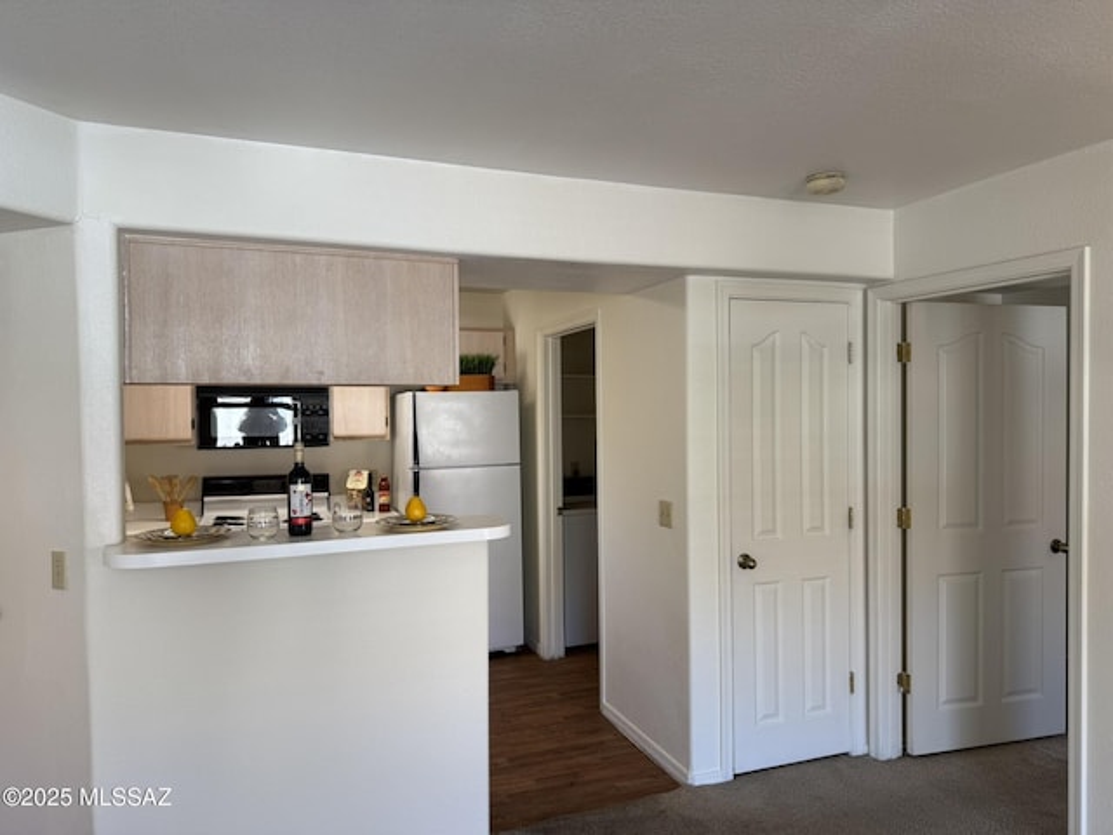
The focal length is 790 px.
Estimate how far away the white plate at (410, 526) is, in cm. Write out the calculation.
Endpoints: (377, 523), (452, 523)
True size ~ 25.0 cm
Apparent size = 452 - 377 = 75 px
Distance = focal length * true size / apparent size = 790 * 25.0 / 75 = 263.3 cm
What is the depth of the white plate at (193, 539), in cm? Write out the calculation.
Endpoints: (133, 538), (231, 533)
True size ~ 29.1 cm
Apparent size = sqrt((231 - 133)**2 + (538 - 533)**2) = 98 px
Distance = focal length * true size / apparent size = 790 * 29.1 / 98 = 234.6 cm
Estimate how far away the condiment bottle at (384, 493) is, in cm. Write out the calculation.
Endpoints: (383, 474), (384, 512)
True size ~ 23.9 cm
Apparent size = sqrt((384 - 383)**2 + (512 - 474)**2) = 38 px
Distance = focal length * true size / apparent size = 790 * 23.9 / 38 = 496.9 cm
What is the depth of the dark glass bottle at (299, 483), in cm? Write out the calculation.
Endpoints: (300, 441), (299, 536)
True size ~ 28.9 cm
Apparent size = sqrt((300 - 299)**2 + (536 - 441)**2) = 95 px
Distance = focal length * true size / apparent size = 790 * 28.9 / 95 = 240.3 cm
